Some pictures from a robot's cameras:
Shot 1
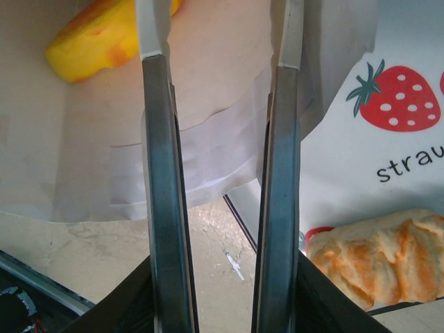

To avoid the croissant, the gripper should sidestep left.
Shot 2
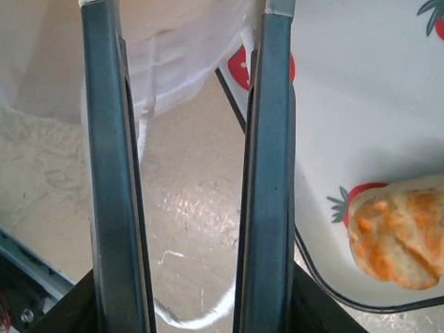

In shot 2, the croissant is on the right.
